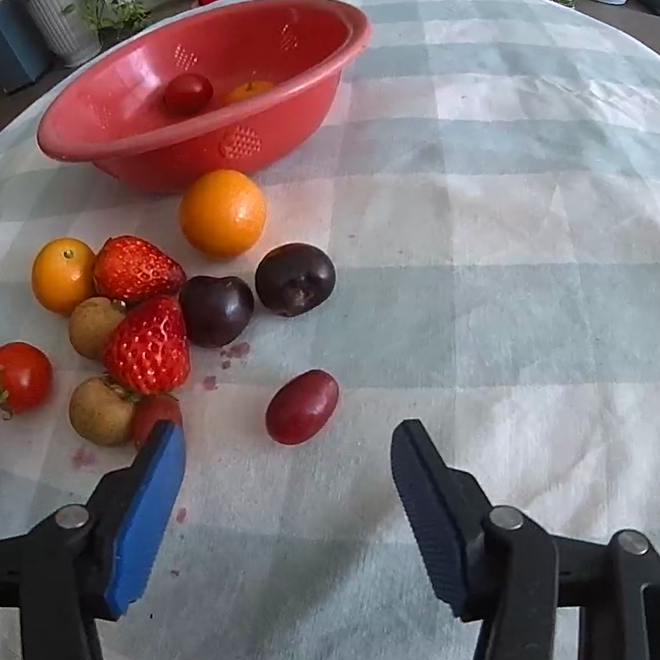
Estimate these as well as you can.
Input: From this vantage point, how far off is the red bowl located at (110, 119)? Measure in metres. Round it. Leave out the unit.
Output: 0.27
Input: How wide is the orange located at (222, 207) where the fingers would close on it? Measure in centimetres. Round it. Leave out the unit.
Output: 4
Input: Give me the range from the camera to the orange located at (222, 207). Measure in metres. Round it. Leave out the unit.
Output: 0.18
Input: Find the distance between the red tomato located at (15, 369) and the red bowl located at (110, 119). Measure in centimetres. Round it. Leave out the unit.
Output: 19
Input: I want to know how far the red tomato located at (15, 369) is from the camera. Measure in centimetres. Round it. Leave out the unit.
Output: 17
